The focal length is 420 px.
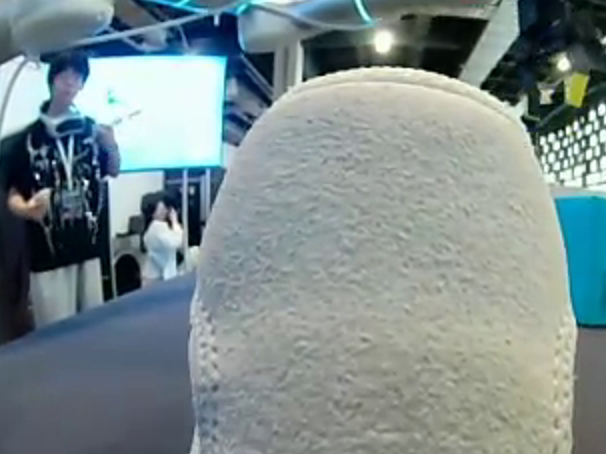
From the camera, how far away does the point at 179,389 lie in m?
0.258

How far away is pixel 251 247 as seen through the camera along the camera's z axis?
6.5 cm

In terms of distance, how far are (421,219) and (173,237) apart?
13.037ft

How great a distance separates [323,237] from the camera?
0.204 ft

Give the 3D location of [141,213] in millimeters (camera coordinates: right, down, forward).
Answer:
(-1754, -216, 4350)

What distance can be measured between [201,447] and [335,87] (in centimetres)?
6.4

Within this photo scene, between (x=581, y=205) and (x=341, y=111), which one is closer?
(x=341, y=111)

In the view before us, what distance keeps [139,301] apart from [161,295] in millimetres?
56

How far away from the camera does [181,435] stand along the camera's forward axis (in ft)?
0.639

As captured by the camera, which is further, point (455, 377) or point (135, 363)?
point (135, 363)

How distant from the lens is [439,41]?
6201 millimetres

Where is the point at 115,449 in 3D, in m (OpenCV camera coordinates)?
(-0.101, 0.105, 0.179)

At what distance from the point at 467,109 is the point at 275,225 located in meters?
0.039

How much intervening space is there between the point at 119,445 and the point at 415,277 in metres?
0.196

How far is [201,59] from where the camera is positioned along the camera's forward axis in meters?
2.152

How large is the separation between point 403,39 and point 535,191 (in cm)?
714.1

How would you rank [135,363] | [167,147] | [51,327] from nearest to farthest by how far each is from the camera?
[135,363] < [51,327] < [167,147]

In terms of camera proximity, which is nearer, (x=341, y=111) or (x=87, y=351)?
(x=341, y=111)

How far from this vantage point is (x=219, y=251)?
67mm

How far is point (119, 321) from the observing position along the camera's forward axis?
1.564 ft

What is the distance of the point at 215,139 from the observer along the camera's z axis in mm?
2206

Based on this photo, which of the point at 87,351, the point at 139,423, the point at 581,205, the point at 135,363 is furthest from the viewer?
the point at 581,205

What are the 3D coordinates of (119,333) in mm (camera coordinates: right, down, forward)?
(-203, 103, 416)
